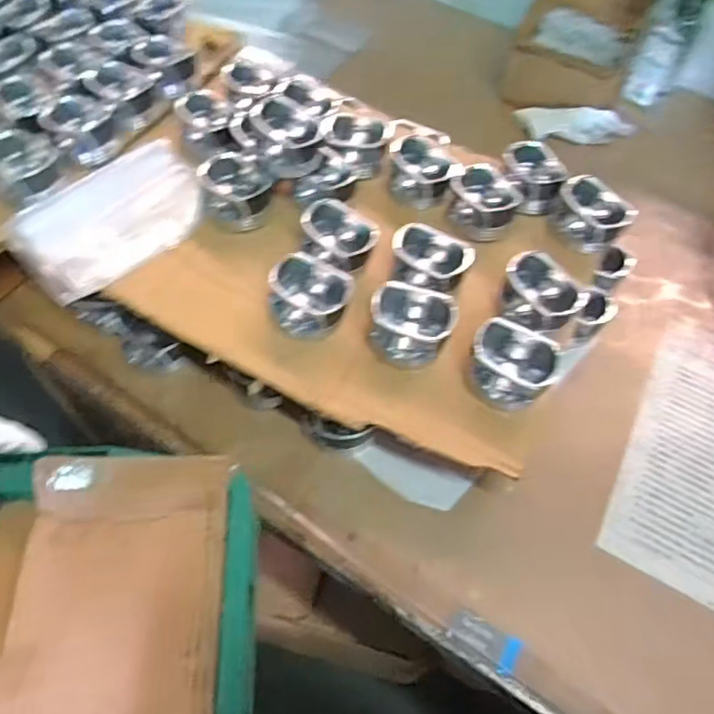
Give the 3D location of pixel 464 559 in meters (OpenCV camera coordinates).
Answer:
(0.096, 0.178, 0.550)

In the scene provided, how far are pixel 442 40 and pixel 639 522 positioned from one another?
2.256 ft

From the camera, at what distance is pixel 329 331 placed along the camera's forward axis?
1.877 feet

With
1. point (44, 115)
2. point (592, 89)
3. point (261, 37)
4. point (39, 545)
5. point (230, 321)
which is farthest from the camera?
point (261, 37)

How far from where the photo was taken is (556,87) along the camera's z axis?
30.51 inches

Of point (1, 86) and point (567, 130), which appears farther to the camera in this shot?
point (567, 130)

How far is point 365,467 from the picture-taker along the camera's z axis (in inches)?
22.80

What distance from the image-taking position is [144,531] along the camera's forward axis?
46.4cm

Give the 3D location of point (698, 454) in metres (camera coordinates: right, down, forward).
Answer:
(0.337, 0.093, 0.602)

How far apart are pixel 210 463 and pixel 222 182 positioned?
30.1 cm

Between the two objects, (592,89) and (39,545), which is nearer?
(39,545)

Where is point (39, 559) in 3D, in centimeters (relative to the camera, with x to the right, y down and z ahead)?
(-23.4, 14.7, 45.1)

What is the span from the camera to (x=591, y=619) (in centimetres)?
50.9

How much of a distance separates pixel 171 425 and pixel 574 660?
40.6cm

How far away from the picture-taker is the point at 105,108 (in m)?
0.66

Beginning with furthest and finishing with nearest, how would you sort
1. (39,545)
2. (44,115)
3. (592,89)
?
(592,89) → (44,115) → (39,545)

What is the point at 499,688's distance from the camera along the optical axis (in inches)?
19.77

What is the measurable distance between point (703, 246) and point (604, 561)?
0.40 metres

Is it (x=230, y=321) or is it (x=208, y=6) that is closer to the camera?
(x=230, y=321)

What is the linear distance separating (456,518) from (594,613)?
132 millimetres

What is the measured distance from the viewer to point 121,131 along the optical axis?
0.68 meters

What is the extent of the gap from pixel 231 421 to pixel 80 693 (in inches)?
9.53

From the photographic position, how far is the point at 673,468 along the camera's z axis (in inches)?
23.27
